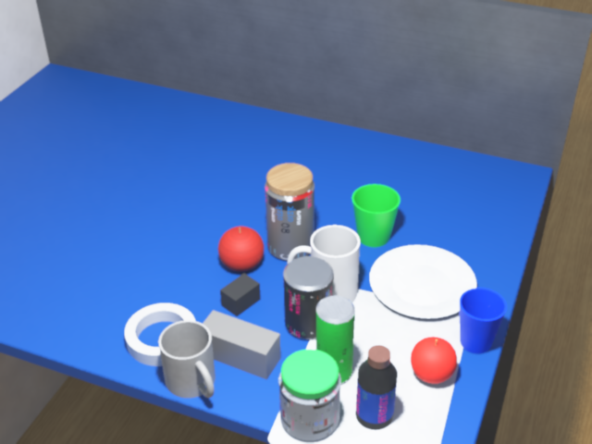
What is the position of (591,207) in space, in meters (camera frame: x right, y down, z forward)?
(1.045, -0.051, 2.940)

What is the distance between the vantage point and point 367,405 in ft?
3.625

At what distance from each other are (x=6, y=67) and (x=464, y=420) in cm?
124.6

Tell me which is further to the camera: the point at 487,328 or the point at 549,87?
the point at 549,87

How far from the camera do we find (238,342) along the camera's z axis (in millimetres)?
1190

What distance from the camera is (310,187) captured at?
4.358 feet

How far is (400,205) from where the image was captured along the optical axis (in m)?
1.518

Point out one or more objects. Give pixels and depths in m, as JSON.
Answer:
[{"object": "block", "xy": [243, 344], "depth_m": 1.187}, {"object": "mug", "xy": [191, 369], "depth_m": 1.144}]

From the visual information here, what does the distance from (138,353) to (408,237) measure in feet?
1.681

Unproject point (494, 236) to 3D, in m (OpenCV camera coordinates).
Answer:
(0.346, 0.025, 1.449)

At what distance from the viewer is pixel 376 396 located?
3.569 ft

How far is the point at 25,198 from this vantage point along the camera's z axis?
1.544m

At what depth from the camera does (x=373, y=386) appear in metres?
1.078

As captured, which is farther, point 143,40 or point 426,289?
point 143,40

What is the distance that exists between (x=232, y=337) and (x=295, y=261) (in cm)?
14.6

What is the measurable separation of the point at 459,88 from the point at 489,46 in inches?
4.15

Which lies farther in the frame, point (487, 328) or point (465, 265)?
point (465, 265)

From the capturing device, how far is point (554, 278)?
265.8cm
